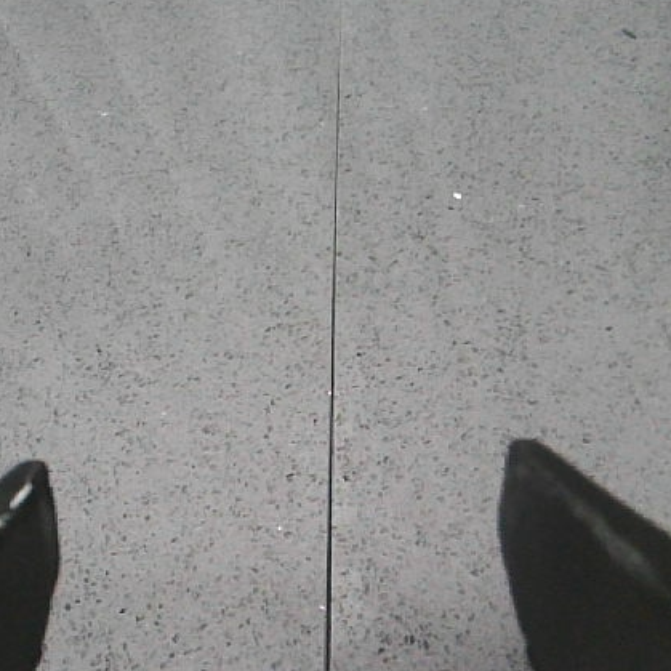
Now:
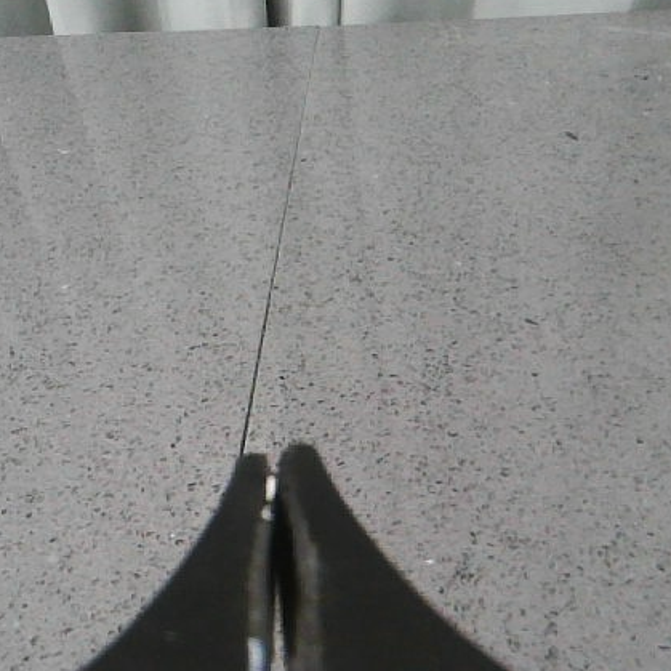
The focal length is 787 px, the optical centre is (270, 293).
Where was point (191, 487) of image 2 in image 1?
[290, 478]
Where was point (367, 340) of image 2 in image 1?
[437, 305]
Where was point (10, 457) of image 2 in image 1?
[119, 460]
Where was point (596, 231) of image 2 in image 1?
[662, 152]
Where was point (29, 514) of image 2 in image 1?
[148, 517]
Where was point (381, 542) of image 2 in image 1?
[478, 521]
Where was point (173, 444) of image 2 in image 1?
[266, 435]
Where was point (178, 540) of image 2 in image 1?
[286, 532]
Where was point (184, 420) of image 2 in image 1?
[272, 408]
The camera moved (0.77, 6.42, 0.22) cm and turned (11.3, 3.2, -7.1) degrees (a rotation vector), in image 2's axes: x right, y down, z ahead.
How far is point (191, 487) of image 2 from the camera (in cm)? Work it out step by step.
Same point in image 1: (290, 478)
Lens distortion: small
Without the rotation = (290, 478) rotated by (-11.3, -3.2, 7.1) degrees = (211, 650)
Shift in y = 650 − 487 = 163 px
Pixels from centre = 650 − 293 = 357 px
Depth = (focal length × move down − pixels from centre × move ahead) ÷ shift = (787 × 6.42 − 357 × 0.22) ÷ 163 = (5052.54 − 78.54) ÷ 163 = 4974 ÷ 163 = 30.5 cm
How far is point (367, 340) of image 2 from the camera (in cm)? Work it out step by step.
Same point in image 1: (437, 305)
Lens distortion: small
Without the rotation = (437, 305) rotated by (-11.3, -3.2, 7.1) degrees = (383, 480)
Shift in y = 480 − 340 = 140 px
Pixels from centre = 480 − 293 = 187 px
Depth = (focal length × move down − pixels from centre × move ahead) ÷ shift = (787 × 6.42 − 187 × 0.22) ÷ 140 = (5052.54 − 41.14) ÷ 140 = 5011.4 ÷ 140 = 35.8 cm
